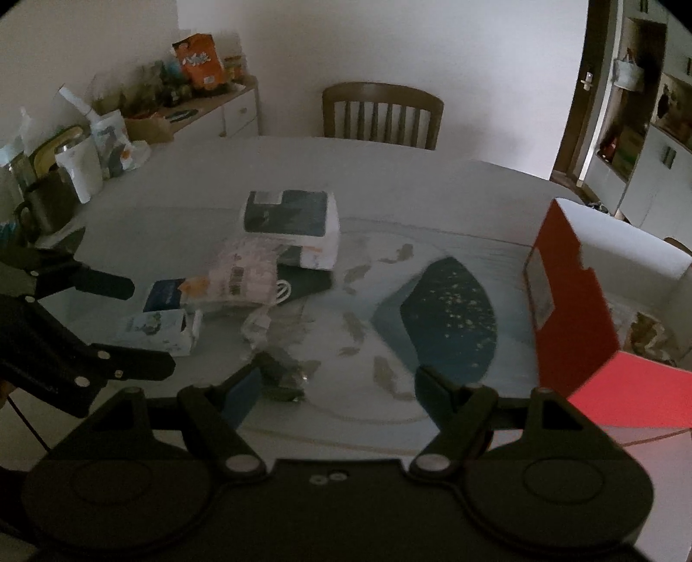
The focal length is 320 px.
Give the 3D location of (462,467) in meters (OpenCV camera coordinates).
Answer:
(0.024, 0.033, 0.052)

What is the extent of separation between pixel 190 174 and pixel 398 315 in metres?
0.472

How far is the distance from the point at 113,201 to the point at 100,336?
34.1 centimetres

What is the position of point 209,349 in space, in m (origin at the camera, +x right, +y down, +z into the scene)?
(-0.121, 0.050, 0.280)

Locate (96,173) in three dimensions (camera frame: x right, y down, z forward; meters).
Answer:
(-0.508, -0.256, 0.494)

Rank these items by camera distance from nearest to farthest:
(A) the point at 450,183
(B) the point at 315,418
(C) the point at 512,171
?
(B) the point at 315,418, (A) the point at 450,183, (C) the point at 512,171

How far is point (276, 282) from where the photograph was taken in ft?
0.979

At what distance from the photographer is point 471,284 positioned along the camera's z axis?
0.344 m

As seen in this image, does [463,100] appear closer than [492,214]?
No

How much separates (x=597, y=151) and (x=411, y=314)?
312.8cm

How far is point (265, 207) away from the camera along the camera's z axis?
0.338m

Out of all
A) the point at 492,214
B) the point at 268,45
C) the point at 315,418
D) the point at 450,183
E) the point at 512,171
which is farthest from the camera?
the point at 268,45

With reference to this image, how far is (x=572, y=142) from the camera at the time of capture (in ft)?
7.253

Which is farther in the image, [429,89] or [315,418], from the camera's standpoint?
[429,89]

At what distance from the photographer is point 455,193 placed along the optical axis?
486mm

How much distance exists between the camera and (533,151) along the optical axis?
1087 millimetres

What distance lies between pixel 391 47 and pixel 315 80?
327 millimetres

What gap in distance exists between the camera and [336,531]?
0.125ft

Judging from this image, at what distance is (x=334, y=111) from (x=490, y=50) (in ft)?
2.184

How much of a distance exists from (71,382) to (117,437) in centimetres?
10.1

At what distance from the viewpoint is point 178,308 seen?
30.1 centimetres

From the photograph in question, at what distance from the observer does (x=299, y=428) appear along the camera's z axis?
23.3 centimetres

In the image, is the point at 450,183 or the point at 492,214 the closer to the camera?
the point at 492,214
